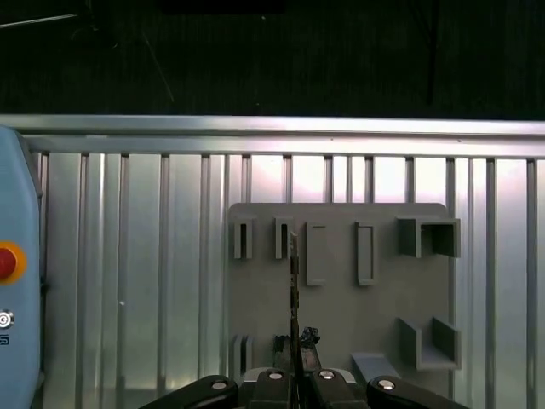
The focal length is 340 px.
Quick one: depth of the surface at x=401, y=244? The depth is 0.313 metres.
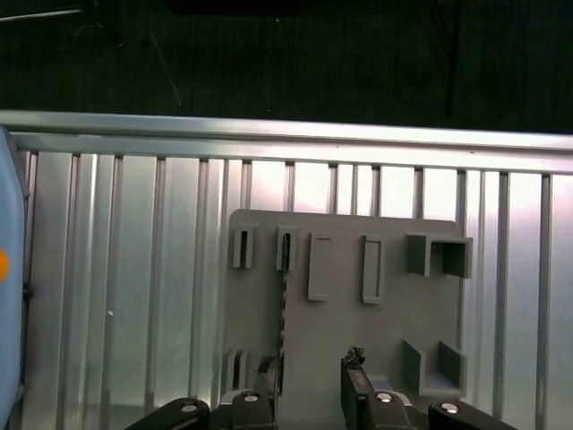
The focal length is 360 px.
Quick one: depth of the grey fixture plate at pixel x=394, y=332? The depth is 0.316 metres.
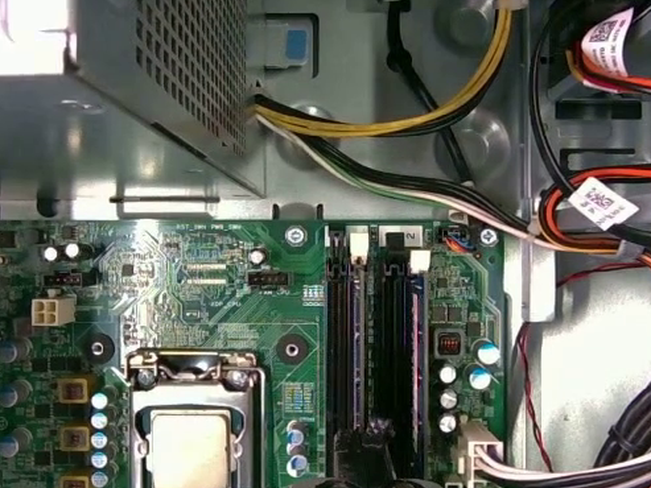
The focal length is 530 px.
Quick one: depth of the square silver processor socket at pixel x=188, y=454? The depth is 0.193 metres.
